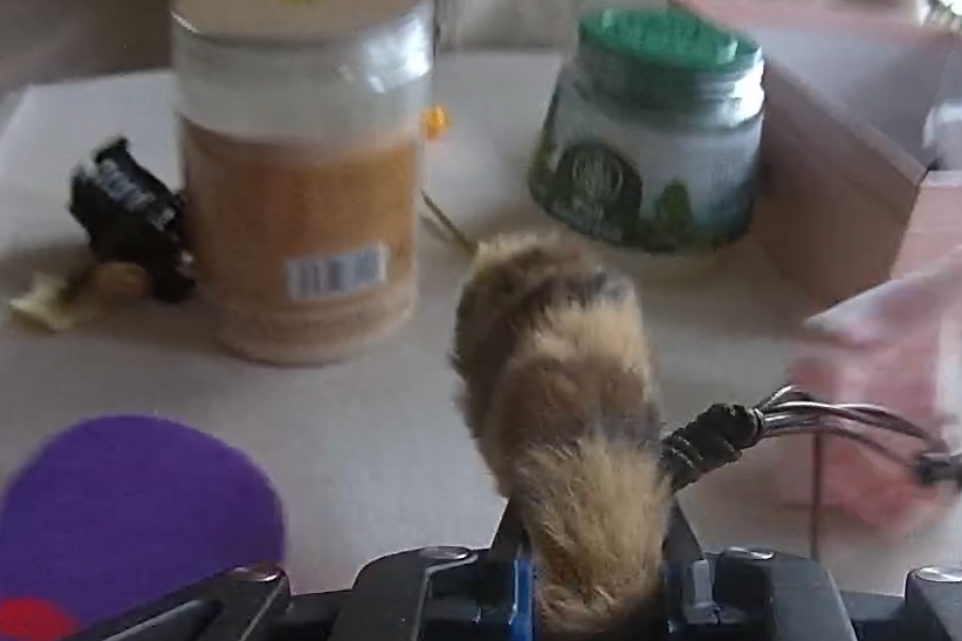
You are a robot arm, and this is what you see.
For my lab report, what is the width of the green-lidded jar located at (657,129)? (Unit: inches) Roughly 2.9 in
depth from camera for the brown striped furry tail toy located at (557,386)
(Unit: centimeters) Roughly 12.4 cm
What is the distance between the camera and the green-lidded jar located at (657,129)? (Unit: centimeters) Roughly 28.1 cm
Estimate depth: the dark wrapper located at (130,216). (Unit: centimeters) Roughly 26.5 cm
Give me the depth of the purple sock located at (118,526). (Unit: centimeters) Roughly 15.4 cm
